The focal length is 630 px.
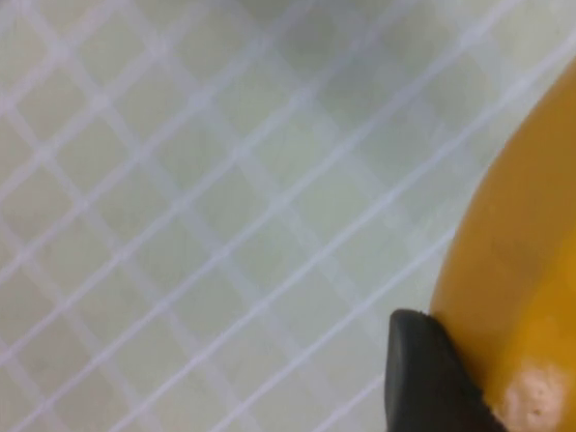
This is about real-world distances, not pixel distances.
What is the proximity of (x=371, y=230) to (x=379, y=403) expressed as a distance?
10.8 cm

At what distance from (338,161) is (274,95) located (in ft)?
0.194

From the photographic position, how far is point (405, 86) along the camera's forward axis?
39.6 centimetres

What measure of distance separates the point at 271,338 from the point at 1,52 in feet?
0.863

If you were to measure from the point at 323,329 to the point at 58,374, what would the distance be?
0.178 meters

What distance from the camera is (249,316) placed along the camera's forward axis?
40.2 cm

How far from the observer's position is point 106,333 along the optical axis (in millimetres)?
413

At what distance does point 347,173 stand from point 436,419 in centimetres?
33.0

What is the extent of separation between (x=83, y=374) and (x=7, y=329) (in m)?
0.060

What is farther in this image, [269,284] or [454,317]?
[269,284]

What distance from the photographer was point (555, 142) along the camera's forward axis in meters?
0.088

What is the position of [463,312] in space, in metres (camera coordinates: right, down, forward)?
(0.027, 0.015, 0.097)

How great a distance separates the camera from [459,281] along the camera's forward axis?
0.100 m

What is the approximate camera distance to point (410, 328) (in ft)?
0.345

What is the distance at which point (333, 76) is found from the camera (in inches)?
15.81

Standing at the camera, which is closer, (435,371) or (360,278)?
(435,371)

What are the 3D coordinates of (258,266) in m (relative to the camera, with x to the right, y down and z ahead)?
(-0.019, 0.033, 0.403)

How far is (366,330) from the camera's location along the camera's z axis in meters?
0.393

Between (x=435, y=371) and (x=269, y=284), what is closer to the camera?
(x=435, y=371)

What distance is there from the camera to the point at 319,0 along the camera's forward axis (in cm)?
40.4

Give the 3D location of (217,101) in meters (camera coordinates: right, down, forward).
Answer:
(-0.046, -0.075, 0.410)
